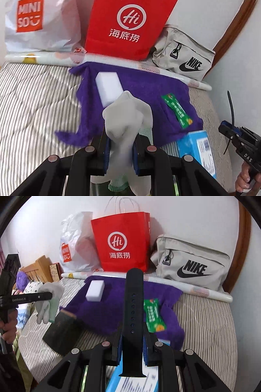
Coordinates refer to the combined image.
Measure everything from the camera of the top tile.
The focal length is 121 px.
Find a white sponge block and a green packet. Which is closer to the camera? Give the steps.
White sponge block: at (109, 86), depth ≈ 27.5 cm
Green packet: at (178, 109), depth ≈ 34.2 cm
Comparison: 27.5 < 34.2
Answer: white sponge block
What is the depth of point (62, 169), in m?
0.062
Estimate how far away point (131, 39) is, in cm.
36.0
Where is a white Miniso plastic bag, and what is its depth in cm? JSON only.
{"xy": [41, 7], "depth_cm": 17.5}
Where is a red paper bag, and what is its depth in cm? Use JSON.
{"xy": [132, 19], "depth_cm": 30.0}
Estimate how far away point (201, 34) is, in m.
0.474
